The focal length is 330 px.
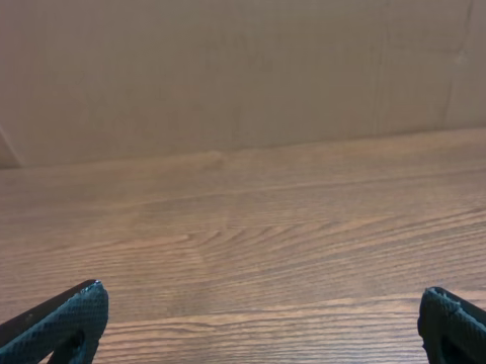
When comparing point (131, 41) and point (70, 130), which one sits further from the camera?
point (70, 130)

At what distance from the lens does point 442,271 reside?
309 millimetres

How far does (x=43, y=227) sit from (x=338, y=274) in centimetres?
39.1

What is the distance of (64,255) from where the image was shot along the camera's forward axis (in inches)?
15.83

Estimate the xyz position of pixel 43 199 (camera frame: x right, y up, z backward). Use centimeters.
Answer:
(-30.8, -2.8, -53.1)

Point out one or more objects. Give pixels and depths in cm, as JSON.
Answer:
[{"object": "brown cardboard wall", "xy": [243, 70], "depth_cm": 54.8}]

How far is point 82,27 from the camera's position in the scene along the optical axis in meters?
0.512

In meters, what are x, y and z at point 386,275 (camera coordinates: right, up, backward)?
(0.143, -0.092, -0.314)

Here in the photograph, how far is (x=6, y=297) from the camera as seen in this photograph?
0.351m

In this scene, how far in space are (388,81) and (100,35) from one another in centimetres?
47.8

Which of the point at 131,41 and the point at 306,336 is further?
the point at 131,41

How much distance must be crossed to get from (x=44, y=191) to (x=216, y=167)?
28.0 cm

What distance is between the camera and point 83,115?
0.592m

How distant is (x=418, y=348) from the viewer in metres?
0.246

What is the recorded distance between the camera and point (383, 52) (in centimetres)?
53.4

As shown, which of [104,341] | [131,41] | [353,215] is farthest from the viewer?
[131,41]

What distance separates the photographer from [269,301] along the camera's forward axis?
0.305 meters

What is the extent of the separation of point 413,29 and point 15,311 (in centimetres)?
65.1
